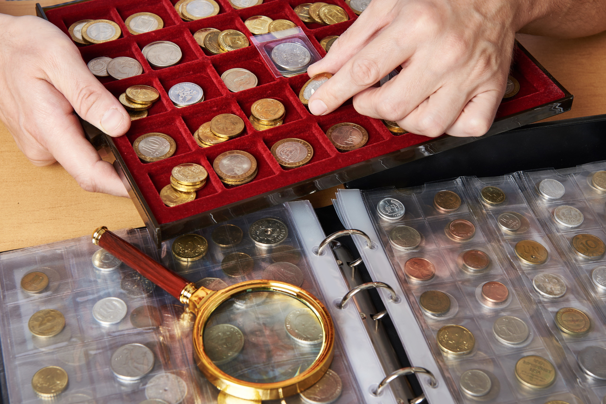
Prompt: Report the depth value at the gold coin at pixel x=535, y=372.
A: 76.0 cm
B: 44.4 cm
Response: B

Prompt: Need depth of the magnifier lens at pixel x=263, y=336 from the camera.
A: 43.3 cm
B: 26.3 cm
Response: A

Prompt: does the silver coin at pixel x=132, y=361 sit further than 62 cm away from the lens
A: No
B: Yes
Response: A

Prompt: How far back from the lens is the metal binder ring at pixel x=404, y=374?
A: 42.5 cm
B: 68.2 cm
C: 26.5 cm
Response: A

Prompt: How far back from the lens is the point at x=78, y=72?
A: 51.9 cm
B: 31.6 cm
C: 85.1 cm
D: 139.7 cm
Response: A

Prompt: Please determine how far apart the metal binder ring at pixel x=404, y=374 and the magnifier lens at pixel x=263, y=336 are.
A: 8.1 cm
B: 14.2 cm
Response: A

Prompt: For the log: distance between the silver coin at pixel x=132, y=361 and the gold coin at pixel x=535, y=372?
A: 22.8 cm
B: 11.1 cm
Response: A

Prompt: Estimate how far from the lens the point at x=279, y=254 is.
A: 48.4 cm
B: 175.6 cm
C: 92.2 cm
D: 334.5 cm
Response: A

